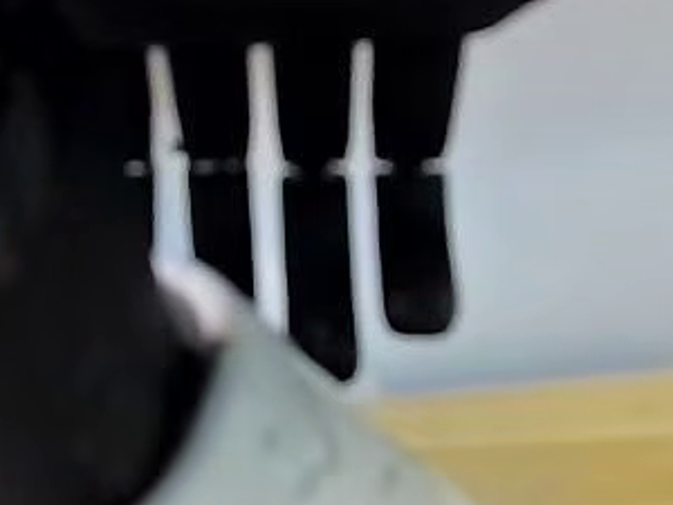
In this image, is the spot at pixel column 43, row 340 over 3 centimetres away from the camera?
=> Yes
Is the spot at pixel column 362, row 113 nearer than 20 centimetres to the camera or not?
=> Yes
Distance of the spot at pixel column 124, row 34 relative to the spot at pixel column 431, row 485?
=> 7.7 centimetres
